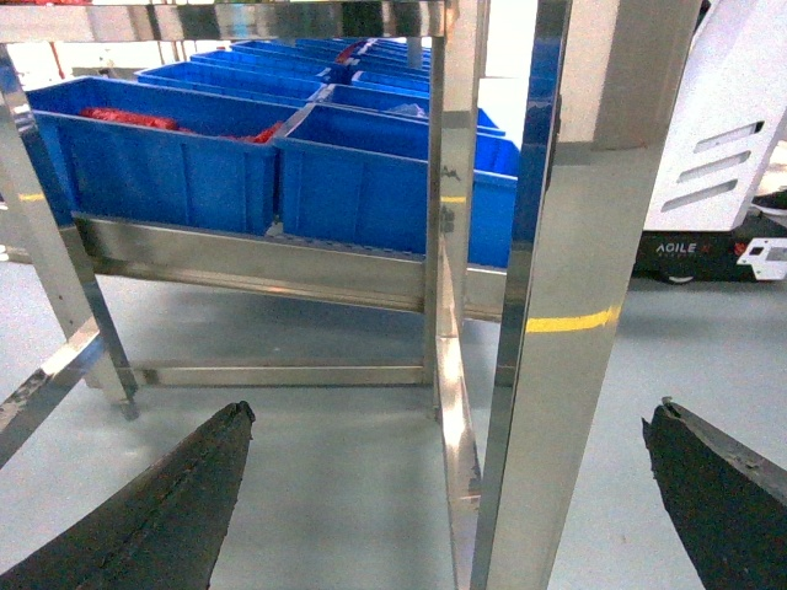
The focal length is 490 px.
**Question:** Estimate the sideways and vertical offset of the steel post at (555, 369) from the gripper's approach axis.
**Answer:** 5.6 cm to the right, then 5.8 cm down

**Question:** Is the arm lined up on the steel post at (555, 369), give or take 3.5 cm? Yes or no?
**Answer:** no

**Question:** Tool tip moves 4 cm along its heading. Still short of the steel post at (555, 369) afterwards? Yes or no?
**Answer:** yes

